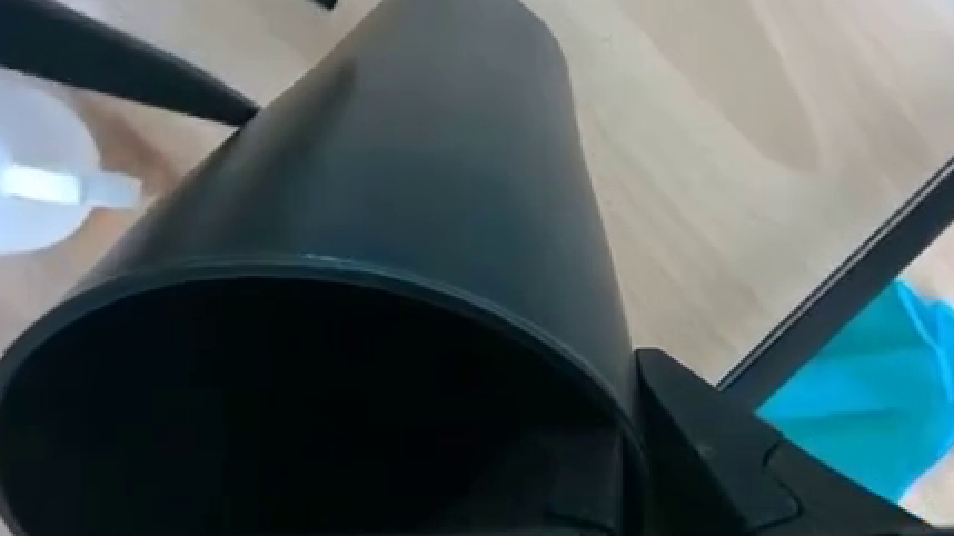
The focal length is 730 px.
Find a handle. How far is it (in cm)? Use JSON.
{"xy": [101, 190], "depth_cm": 32.7}
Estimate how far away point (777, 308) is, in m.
0.236
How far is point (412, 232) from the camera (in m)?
0.081
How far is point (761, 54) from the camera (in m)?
0.234
